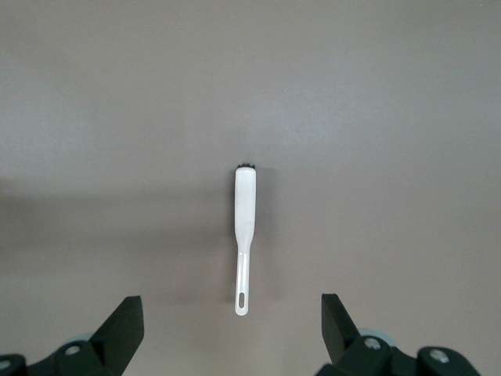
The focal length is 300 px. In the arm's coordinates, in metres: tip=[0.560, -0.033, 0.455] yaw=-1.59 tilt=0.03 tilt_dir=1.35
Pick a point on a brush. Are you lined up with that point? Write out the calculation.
Brush: at (245, 211)
Going straight down, the gripper lands at: (249, 197)
Error right in the picture ~ -0.008 m
Error up in the picture ~ -0.027 m
Picture right, in the arm's axes = (cos(yaw), sin(yaw)) = (cos(-1.59), sin(-1.59)) = (-0.019, -1.000)
Picture up, in the arm's axes = (-sin(yaw), cos(yaw)) = (1.000, -0.019)
Move = error right * picture right + error up * picture up = -0.008 * (-0.019, -1.000) + (-0.027) * (1.000, -0.019) = (-0.027, 0.009) m
New position = tip + move = (0.560, -0.033) + (-0.027, 0.009) = (0.533, -0.024) m
Distance to move = sqrt((-0.027)**2 + 0.009**2) = 0.028 m
Lined up (within 0.02 m)? 0.028 >= 0.02, so no
